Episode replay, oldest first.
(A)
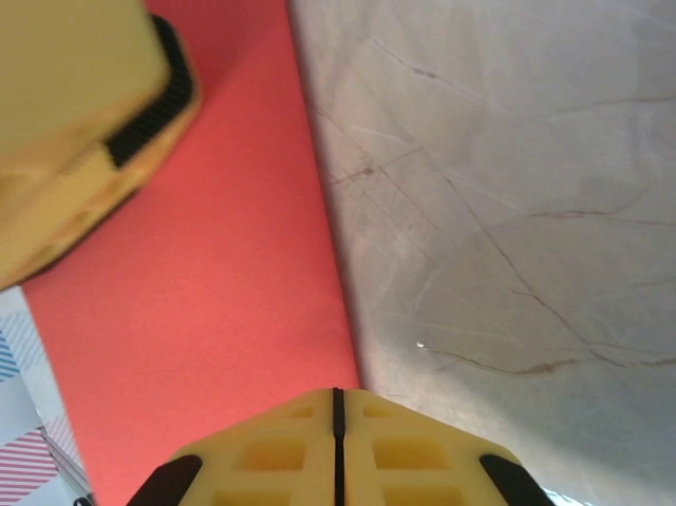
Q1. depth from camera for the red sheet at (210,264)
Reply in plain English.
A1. About 0.103 m from the camera.

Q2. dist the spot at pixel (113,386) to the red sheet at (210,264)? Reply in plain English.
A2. Around 0.042 m.

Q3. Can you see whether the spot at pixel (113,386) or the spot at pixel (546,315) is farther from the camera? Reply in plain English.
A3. The spot at pixel (113,386) is deeper.

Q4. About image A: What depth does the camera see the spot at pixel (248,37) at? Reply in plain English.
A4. 0.090 m, roughly.

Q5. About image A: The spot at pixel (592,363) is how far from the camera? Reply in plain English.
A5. Maybe 0.075 m.

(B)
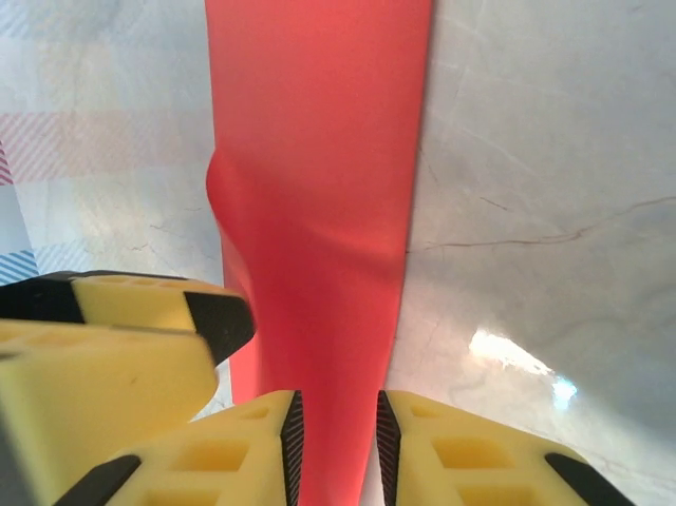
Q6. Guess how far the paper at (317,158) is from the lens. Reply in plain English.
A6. Approximately 0.130 m.

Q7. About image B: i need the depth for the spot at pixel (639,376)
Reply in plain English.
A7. Around 0.083 m.

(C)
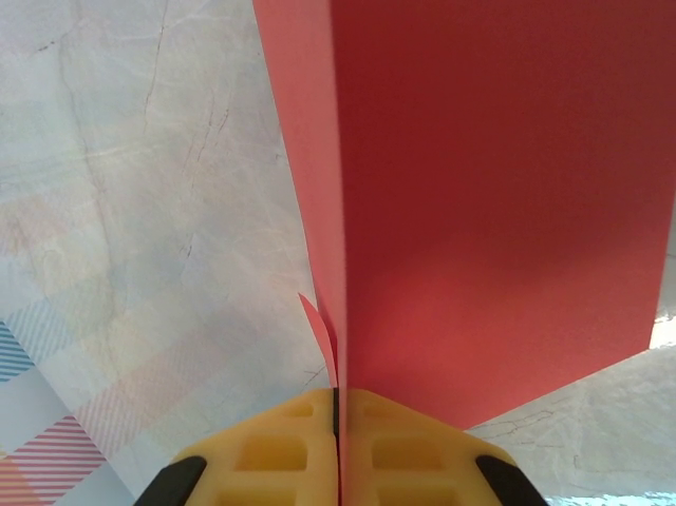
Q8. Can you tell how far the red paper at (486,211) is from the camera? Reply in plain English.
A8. About 0.096 m from the camera.

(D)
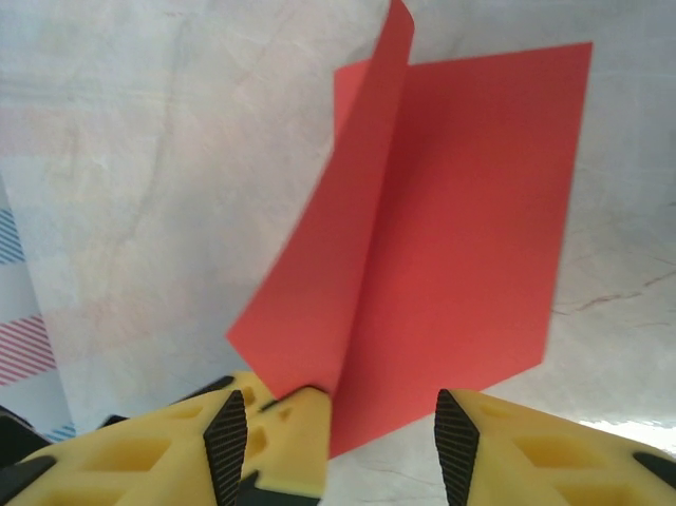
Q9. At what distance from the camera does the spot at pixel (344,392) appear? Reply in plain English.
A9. Its depth is about 0.192 m.

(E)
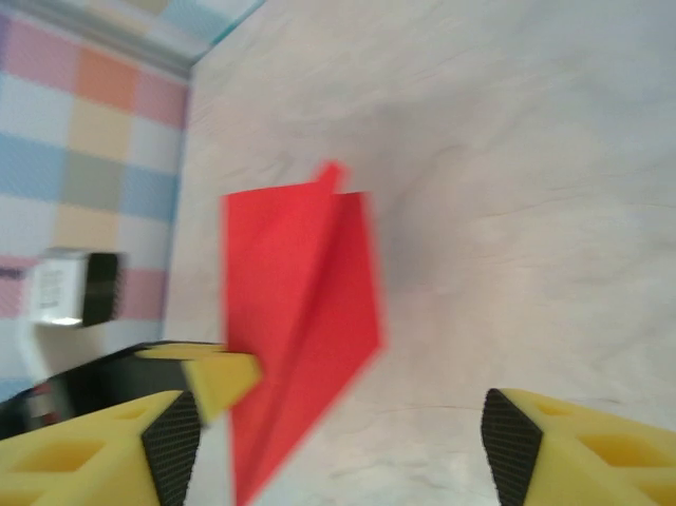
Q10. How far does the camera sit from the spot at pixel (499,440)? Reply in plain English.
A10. It's 0.085 m away.

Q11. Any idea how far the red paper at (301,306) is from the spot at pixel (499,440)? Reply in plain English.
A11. About 0.157 m apart.

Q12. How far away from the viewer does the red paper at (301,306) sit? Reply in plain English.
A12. 0.232 m, roughly.

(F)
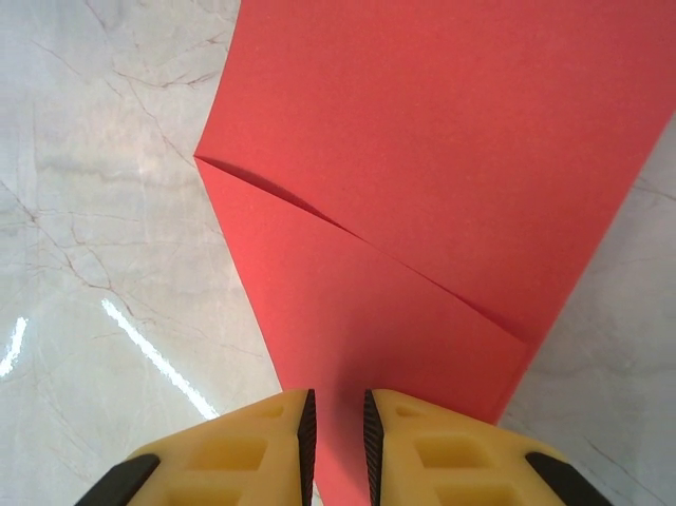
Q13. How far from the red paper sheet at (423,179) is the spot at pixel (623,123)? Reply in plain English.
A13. approx 0.036 m

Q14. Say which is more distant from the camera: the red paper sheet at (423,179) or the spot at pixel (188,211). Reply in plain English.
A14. The spot at pixel (188,211) is farther.

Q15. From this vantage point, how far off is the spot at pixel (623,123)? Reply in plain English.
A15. Around 0.072 m.

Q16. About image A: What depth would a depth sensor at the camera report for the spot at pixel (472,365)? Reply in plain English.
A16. About 0.091 m from the camera.

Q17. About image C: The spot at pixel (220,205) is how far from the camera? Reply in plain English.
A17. Roughly 0.162 m from the viewpoint.

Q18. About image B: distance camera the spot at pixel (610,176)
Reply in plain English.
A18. 0.078 m from the camera.

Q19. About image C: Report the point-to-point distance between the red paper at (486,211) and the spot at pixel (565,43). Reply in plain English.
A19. Close to 0.036 m.

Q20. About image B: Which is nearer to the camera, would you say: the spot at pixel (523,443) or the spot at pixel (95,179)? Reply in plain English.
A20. The spot at pixel (523,443), it seems.

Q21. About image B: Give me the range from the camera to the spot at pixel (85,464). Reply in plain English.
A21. The spot at pixel (85,464) sits about 0.076 m away.

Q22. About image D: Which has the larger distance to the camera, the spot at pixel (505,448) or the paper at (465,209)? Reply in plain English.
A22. Farther: the paper at (465,209)

